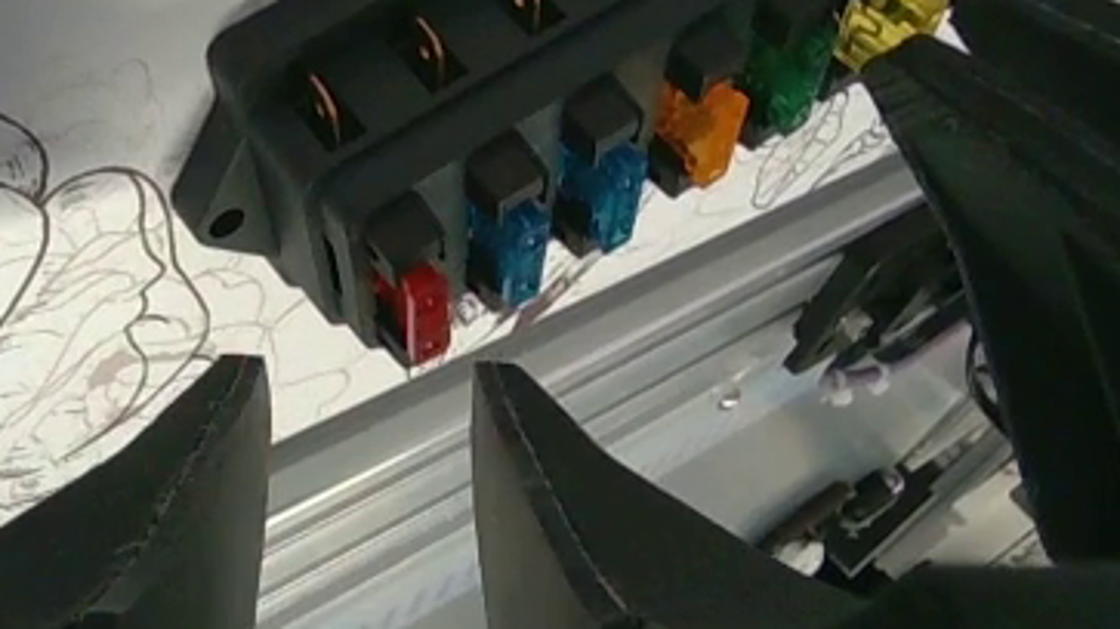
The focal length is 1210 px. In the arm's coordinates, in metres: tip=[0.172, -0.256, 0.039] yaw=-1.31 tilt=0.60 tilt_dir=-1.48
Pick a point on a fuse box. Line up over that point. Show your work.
Fuse box: at (581, 78)
Where the gripper would land: (211, 218)
Error right in the image ≈ 0.043 m
Error up in the image ≈ 0.021 m
Image right, in the arm's axes = (cos(yaw), sin(yaw)) = (cos(-1.31), sin(-1.31)) = (0.258, -0.966)
Image up, in the arm's axes = (-sin(yaw), cos(yaw)) = (0.966, 0.258)
Move = error right * image right + error up * image up = 0.043 * (0.258, -0.966) + 0.021 * (0.966, 0.258) = (0.031, -0.036) m
New position = tip + move = (0.172, -0.256) + (0.031, -0.036) = (0.203, -0.292) m
Length of the move = sqrt(0.031^2 + (-0.036)^2) = 0.048 m
Lined up already (within 0.02 m)? 0.048 >= 0.02, so no
